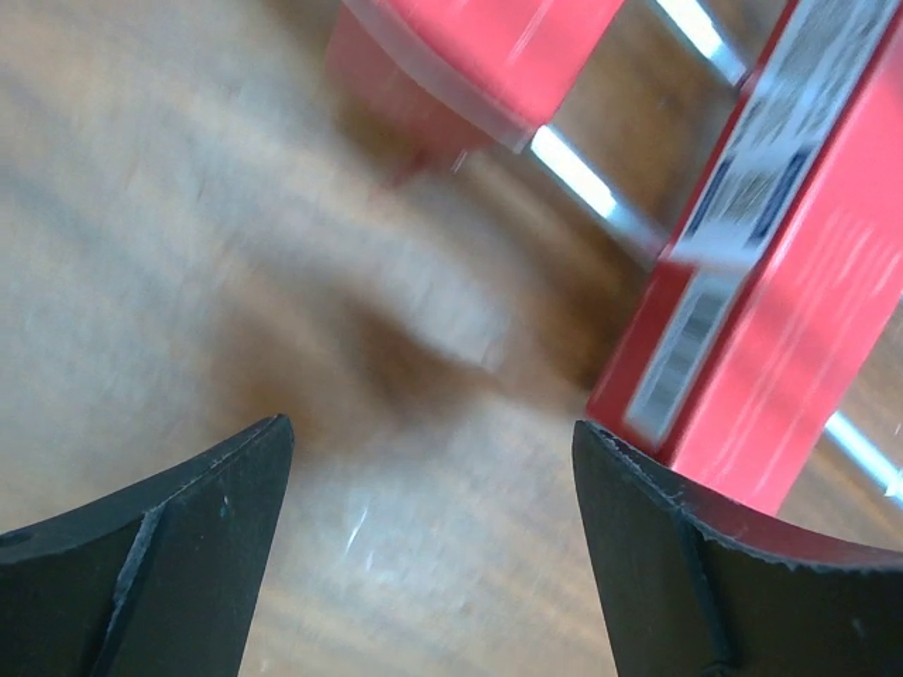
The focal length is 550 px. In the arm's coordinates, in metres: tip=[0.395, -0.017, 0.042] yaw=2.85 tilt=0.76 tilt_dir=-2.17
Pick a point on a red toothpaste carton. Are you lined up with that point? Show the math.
Red toothpaste carton: pixel (776, 285)
Going straight down, the gripper lands at: (407, 408)
Offset right in the image ~ 0.068 m
Offset up in the image ~ 0.040 m
Image right, in the arm's axes = (cos(yaw), sin(yaw)) = (cos(2.85), sin(2.85)) = (-0.958, 0.287)
Image up, in the arm's axes = (-sin(yaw), cos(yaw)) = (-0.287, -0.958)
Move = offset right * image right + offset up * image up = 0.068 * (-0.958, 0.287) + 0.040 * (-0.287, -0.958) = (-0.077, -0.019) m
New position = tip + move = (0.395, -0.017) + (-0.077, -0.019) = (0.318, -0.036) m
Distance to move = sqrt((-0.077)**2 + (-0.019)**2) = 0.079 m
Lined up (within 0.02 m)? 0.079 >= 0.02, so no
